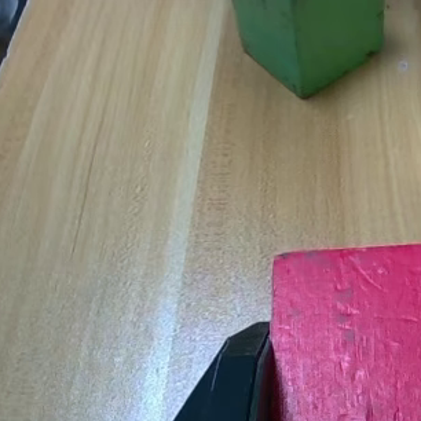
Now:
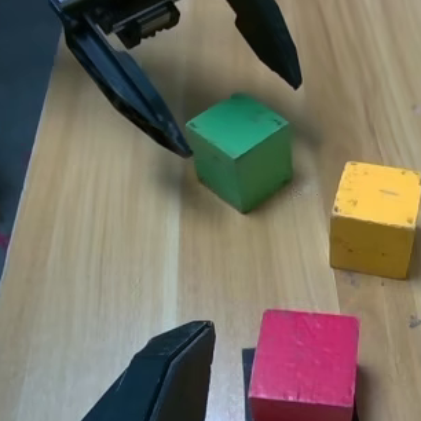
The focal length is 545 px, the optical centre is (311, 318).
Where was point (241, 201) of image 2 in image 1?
[300, 78]
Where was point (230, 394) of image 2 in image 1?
hidden
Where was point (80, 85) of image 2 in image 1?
out of view
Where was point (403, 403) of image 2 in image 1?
out of view
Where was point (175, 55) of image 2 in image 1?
out of view
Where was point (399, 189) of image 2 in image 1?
out of view
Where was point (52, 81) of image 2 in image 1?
out of view
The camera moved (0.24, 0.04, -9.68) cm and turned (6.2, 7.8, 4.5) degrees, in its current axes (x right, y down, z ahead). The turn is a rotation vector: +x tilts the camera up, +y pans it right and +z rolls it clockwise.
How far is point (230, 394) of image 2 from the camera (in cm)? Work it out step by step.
Same point in image 1: hidden, so can't triangulate
Estimated depth: about 24.2 cm
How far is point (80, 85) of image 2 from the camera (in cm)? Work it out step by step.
Same point in image 1: out of view, so can't triangulate
Estimated depth: about 35.9 cm
